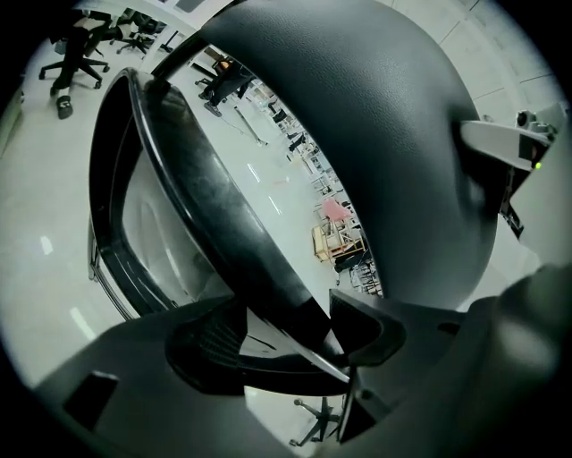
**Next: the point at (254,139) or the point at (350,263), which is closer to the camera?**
point at (254,139)

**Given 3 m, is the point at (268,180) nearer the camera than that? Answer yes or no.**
Yes.

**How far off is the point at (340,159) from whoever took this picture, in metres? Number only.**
0.10

